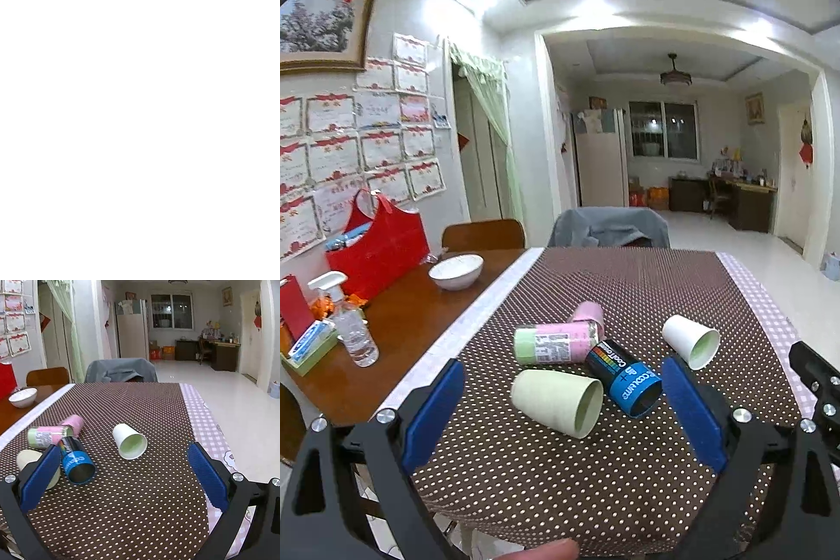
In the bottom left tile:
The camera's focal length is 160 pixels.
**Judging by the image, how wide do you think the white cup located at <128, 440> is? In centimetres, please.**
9.9 centimetres

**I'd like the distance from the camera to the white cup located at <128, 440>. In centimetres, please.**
39.4 centimetres

